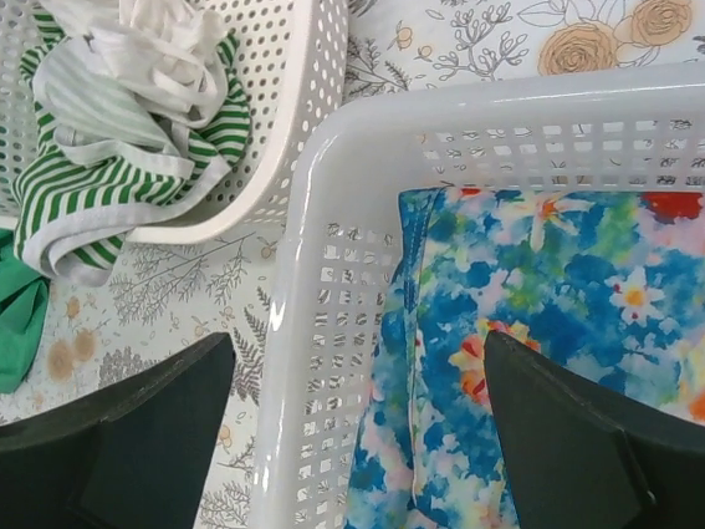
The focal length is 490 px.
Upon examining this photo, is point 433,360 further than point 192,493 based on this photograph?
Yes

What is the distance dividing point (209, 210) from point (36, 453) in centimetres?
31.7

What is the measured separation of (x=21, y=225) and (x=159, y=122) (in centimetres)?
10.5

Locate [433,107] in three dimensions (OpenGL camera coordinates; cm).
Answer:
(3.1, 6.1, -19.0)

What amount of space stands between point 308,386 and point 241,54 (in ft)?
0.890

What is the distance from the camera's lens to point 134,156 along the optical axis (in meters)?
0.316

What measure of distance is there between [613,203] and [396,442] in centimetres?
14.4

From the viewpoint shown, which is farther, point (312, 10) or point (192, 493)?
point (312, 10)

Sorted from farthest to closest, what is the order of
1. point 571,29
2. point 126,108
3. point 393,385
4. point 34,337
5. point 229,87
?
point 34,337, point 229,87, point 126,108, point 571,29, point 393,385

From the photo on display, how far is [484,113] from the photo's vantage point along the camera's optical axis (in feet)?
0.597

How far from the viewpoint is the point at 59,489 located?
64 millimetres

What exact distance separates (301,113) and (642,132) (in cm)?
15.7

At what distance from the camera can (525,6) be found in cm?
28.1

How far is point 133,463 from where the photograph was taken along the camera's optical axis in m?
0.085

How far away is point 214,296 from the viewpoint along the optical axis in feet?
1.243

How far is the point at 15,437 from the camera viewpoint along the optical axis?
6.9cm

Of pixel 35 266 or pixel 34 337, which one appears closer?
pixel 35 266

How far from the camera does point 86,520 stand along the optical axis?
0.070m

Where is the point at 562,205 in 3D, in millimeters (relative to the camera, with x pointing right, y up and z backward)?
(87, 24, -201)

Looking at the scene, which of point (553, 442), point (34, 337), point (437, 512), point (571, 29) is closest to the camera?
point (553, 442)

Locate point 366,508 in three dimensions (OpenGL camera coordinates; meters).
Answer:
(0.007, -0.117, -0.229)

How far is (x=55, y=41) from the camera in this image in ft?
1.478
